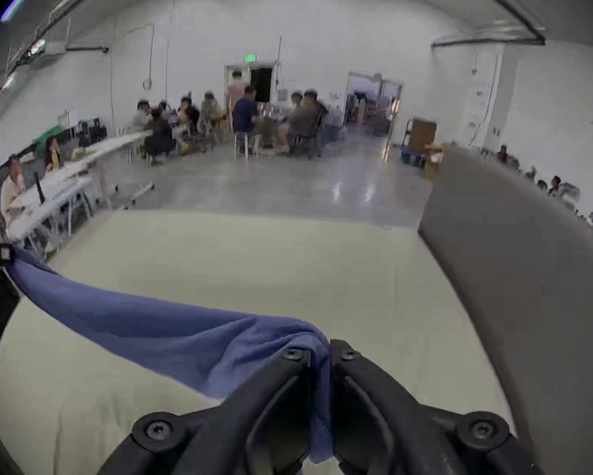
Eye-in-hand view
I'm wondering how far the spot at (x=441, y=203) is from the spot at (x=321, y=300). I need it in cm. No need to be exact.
69 cm
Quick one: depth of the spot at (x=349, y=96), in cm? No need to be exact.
539 cm
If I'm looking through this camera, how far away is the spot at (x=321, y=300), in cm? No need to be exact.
67 cm
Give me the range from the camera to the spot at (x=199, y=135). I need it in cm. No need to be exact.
377 cm
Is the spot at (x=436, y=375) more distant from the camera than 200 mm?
yes
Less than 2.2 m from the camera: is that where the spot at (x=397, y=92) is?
no
